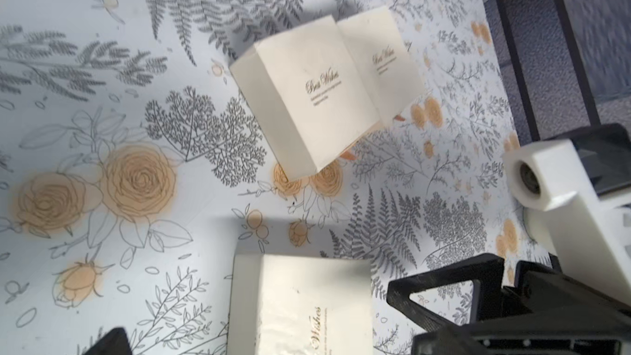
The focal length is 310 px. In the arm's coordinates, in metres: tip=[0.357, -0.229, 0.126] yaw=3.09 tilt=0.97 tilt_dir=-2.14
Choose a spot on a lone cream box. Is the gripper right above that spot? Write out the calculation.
Lone cream box: at (297, 348)
Spot straight below the gripper: (169, 311)
Gap right in the picture ≈ 0.064 m
Gap up in the picture ≈ -0.019 m
Picture right, in the arm's axes = (cos(yaw), sin(yaw)) = (cos(3.09), sin(3.09)) = (-0.999, 0.052)
Picture up, in the arm's axes = (-sin(yaw), cos(yaw)) = (-0.052, -0.999)
Move = gap right × picture right + gap up × picture up = 0.064 × (-0.999, 0.052) + (-0.019) × (-0.052, -0.999) = (-0.063, 0.022) m
Target = tip + move = (0.357, -0.229) + (-0.063, 0.022) = (0.294, -0.207) m
Length of the move = √((-0.063)² + 0.022²) = 0.067 m
Lined up (within 0.02 m)? 0.067 ≥ 0.02, so no
